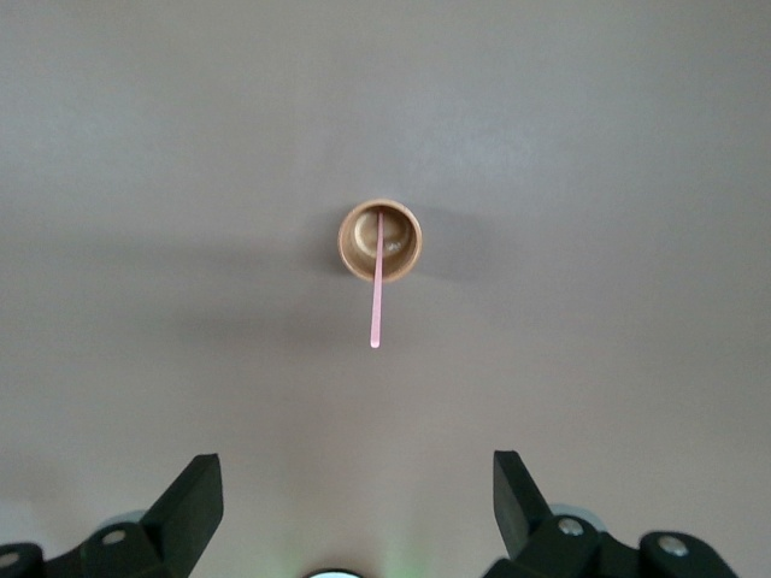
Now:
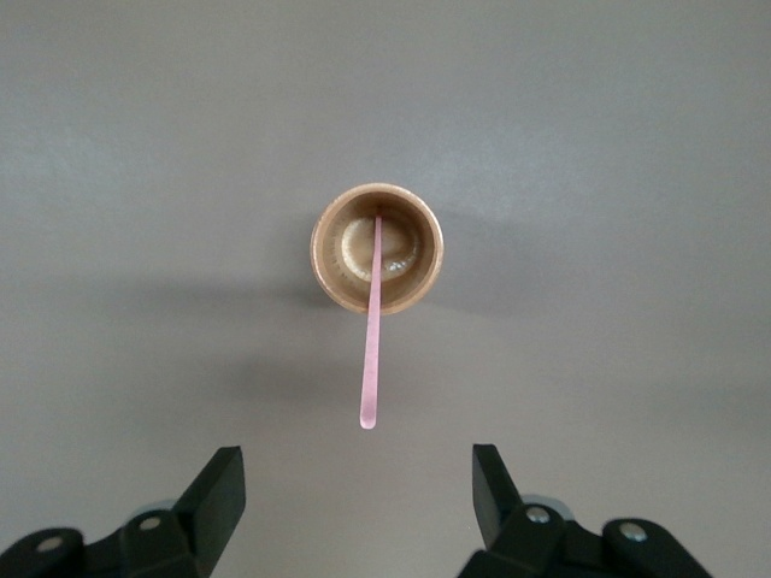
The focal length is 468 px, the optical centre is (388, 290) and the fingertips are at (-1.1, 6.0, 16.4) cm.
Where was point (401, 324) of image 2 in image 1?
[396, 288]
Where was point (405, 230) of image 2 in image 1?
[400, 222]
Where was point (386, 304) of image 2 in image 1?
[386, 275]
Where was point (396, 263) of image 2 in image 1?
[394, 244]
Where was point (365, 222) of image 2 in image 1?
[371, 215]
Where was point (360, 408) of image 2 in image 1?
[370, 335]
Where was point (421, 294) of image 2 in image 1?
[409, 267]
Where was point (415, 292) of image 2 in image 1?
[406, 265]
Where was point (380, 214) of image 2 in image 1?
[382, 211]
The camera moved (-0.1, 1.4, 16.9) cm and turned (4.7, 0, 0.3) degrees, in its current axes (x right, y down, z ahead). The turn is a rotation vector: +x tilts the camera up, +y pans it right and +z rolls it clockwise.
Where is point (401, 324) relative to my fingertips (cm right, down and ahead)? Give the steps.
Same point in image 1: (396, 288)
Lens distortion: small
Without the rotation = (396, 288) rotated by (-4.7, 0, -0.3) degrees = (396, 326)
Shift in x = 396 − 401 = -5 px, too small to triangulate
Depth ≈ 41.7 cm
Right of the camera = (x − centre x) × depth ÷ focal length = (401 − 388) × 41.7 ÷ 468 = 1.2 cm
Down from the camera = (y − centre y) × depth ÷ focal length = (324 − 290) × 41.7 ÷ 468 = 3.0 cm
From the fingertips = (right, down, depth) − fingertips = (1.2, 3.0, 41.7) − (-1.1, 6.0, 16.4) = (2.3, -3.0, 25.3) cm
Between the fingers? no
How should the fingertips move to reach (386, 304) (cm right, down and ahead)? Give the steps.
Same point in image 1: (386, 275)
Lens distortion: small
Without the rotation = (386, 275) rotated by (-4.7, 0, -0.3) degrees = (386, 313)
Shift in y = 313 − 304 = 9 px, too small to triangulate
Depth ≈ 30.2 cm
Right of the camera = (x − centre x) × depth ÷ focal length = (386 − 388) × 30.2 ÷ 468 = -0.1 cm
Down from the camera = (y − centre y) × depth ÷ focal length = (304 − 290) × 30.2 ÷ 468 = 0.9 cm
From the fingertips = (right, down, depth) − fingertips = (-0.1, 0.9, 30.2) − (-1.1, 6.0, 16.4) = (1.0, -5.1, 13.8) cm
Between the fingers? no
